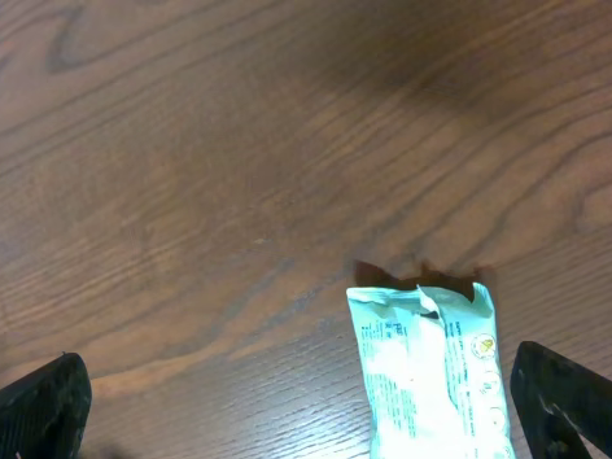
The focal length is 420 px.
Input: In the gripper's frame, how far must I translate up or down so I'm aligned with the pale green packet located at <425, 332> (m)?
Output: It's 0.07 m down.
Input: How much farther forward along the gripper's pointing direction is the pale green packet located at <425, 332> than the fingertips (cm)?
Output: Roughly 11 cm.
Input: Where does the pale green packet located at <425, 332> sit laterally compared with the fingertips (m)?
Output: It comes to 0.07 m to the right.
